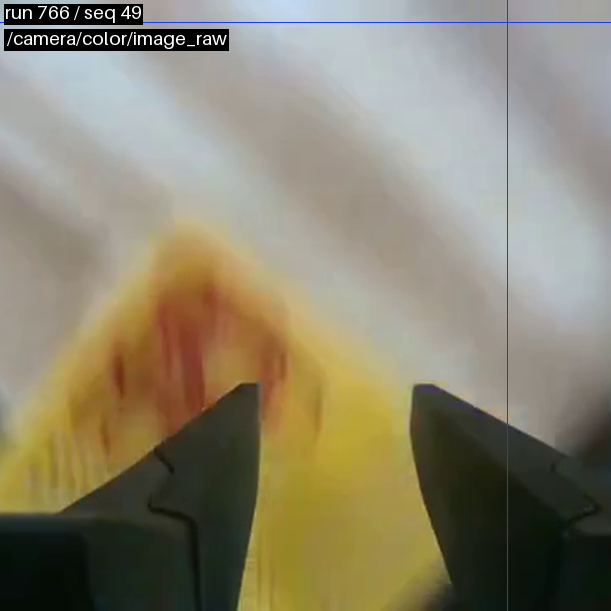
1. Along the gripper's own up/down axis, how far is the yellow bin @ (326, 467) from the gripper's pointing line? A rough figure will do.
The vertical component of the yellow bin @ (326, 467)'s offset from the gripper axis, in the wrist image, is 101 mm down.
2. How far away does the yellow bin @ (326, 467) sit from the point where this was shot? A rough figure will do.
Along the camera's viewing axis, the yellow bin @ (326, 467) is 252 mm out.
